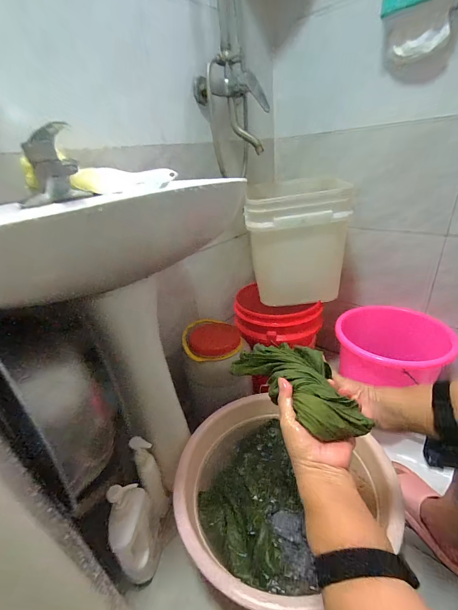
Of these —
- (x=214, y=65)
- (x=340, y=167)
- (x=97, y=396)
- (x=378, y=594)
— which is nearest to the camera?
(x=378, y=594)

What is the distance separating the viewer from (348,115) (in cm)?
131.8

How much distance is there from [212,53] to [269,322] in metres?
0.713

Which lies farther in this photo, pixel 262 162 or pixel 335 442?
pixel 262 162

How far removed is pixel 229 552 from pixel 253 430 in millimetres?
298

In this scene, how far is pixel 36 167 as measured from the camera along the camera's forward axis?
1.718ft

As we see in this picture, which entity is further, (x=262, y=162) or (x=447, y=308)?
(x=262, y=162)

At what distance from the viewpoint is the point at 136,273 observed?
460 millimetres

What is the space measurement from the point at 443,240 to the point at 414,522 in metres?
0.775

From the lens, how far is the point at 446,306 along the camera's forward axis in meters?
0.891

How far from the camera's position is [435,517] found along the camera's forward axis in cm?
61.3

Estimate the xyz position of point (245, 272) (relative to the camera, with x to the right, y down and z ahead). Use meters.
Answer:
(0.068, -0.121, 1.123)

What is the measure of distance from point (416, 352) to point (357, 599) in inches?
31.76

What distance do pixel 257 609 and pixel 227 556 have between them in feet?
0.427

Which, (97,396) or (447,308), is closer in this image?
(97,396)

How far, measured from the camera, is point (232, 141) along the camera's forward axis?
91.1cm

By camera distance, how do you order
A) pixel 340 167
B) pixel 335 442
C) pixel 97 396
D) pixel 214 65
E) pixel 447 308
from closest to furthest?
1. pixel 335 442
2. pixel 97 396
3. pixel 214 65
4. pixel 447 308
5. pixel 340 167

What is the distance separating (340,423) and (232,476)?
0.478 meters

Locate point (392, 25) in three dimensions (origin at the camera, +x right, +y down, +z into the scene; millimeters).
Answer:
(387, -658, 704)

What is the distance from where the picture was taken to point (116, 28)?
630mm

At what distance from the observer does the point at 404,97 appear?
118.7cm

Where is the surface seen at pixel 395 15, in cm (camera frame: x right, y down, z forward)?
(38.2, -65.6, 68.0)

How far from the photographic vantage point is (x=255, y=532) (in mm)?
580
